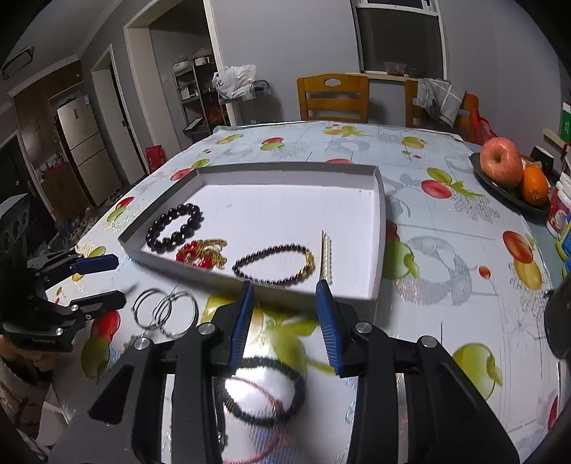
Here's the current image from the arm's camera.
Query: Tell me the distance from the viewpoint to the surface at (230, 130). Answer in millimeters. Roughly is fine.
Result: roughly 669mm
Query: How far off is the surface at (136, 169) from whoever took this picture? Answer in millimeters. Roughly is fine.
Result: roughly 2783mm
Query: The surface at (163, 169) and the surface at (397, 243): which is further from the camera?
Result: the surface at (163, 169)
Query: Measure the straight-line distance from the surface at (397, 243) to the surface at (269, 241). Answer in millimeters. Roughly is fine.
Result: roughly 134mm
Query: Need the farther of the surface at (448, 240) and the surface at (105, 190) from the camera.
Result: the surface at (105, 190)
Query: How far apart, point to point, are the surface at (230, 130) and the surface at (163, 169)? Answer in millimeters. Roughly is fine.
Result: roughly 283mm
